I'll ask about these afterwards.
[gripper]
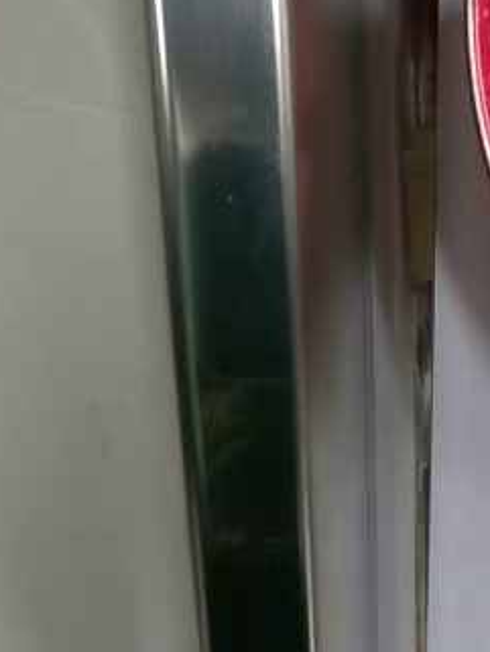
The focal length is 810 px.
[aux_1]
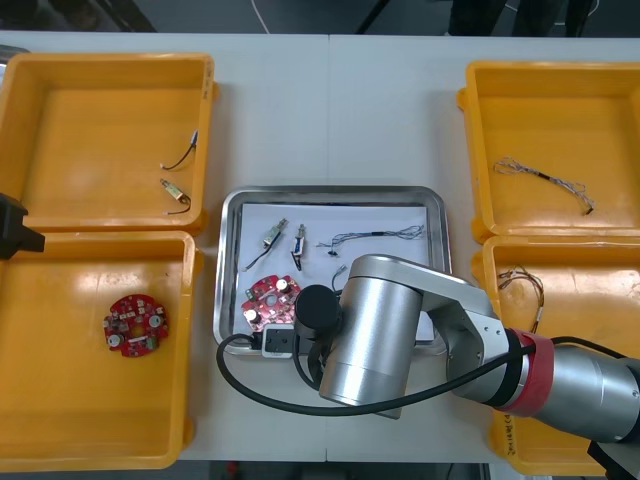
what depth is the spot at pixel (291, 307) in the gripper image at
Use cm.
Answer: 6.6 cm
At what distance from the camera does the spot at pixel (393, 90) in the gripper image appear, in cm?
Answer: 8.5 cm
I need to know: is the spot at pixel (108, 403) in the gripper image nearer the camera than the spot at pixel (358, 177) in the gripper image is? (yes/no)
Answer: no
